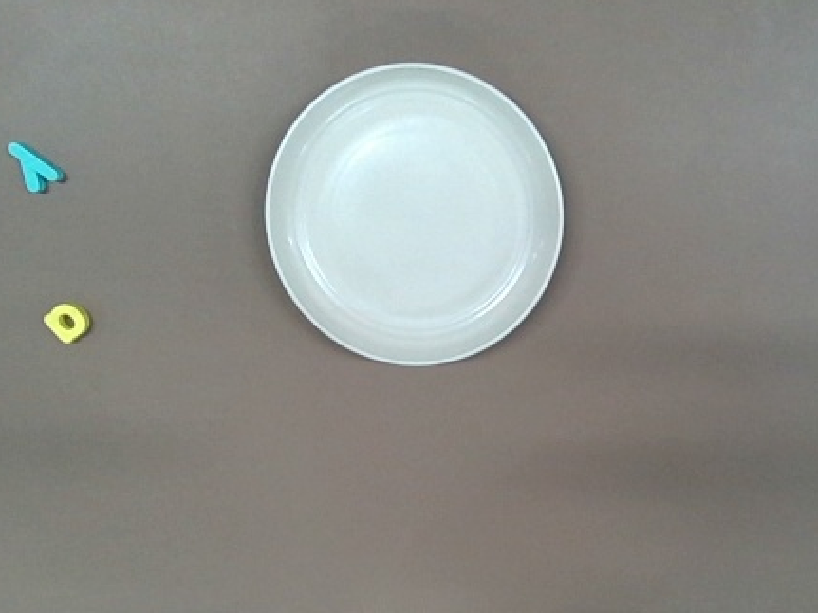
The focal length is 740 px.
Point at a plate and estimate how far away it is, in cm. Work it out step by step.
Position in the image: (412, 186)
Opposite edges: (414, 63), (414, 365)
Span in pixels = 365 − 63 = 302 px
True span ≈ 20.0 cm
Distance from the camera = focal length × true span ÷ span in pixels = 740 × 20.0 ÷ 302 = 49.0 cm
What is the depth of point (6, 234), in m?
0.506
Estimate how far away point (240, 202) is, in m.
0.507
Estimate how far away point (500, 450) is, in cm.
56.8
